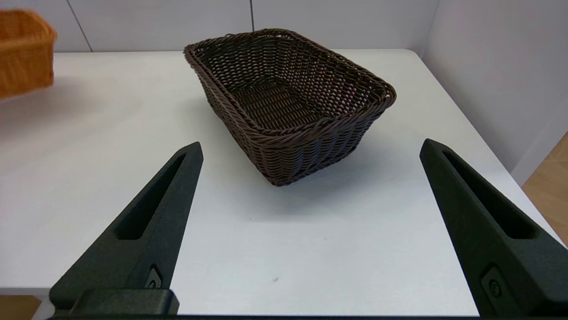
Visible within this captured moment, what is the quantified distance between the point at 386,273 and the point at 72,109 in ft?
1.891

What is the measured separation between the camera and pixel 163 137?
44.5 centimetres

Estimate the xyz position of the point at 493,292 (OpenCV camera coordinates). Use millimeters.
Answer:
(58, 36, 79)

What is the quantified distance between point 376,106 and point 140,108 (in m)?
0.412

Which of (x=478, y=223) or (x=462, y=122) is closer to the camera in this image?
(x=478, y=223)

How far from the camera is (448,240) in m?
0.299

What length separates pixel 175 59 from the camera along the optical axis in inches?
26.58

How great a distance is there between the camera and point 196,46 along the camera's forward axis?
0.461 metres

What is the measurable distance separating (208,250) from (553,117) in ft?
1.412

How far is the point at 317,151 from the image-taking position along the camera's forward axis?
0.336 m

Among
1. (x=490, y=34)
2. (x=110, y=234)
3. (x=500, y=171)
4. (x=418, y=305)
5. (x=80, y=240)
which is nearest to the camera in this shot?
(x=110, y=234)

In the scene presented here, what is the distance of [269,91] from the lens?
0.527 metres

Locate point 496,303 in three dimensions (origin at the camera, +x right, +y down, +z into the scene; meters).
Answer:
(0.058, 0.038, 0.077)

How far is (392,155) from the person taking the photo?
1.317ft

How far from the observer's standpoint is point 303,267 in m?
0.280

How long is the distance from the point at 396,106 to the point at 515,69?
16.6 centimetres

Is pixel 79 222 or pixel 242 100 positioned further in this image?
pixel 242 100

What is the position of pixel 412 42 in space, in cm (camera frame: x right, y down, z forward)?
(30.5, -28.4, 68.1)

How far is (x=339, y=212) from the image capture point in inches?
13.00

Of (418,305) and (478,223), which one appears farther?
(418,305)

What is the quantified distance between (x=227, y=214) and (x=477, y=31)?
506mm

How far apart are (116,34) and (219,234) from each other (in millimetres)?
632

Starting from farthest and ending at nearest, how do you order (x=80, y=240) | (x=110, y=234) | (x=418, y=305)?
1. (x=80, y=240)
2. (x=418, y=305)
3. (x=110, y=234)
